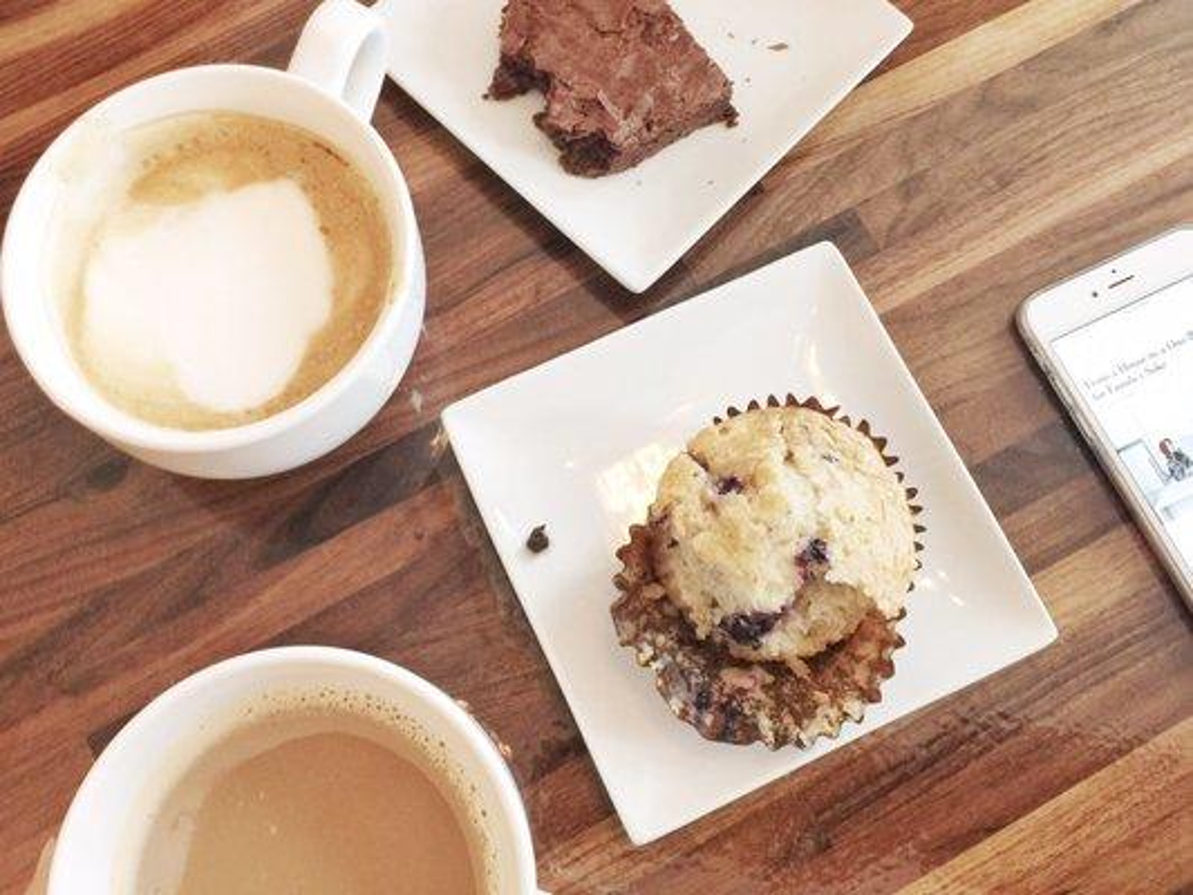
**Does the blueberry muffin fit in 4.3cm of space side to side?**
no

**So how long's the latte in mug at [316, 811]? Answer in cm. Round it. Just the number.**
10

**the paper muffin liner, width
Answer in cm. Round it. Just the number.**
8

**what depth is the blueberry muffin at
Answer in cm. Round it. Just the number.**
56

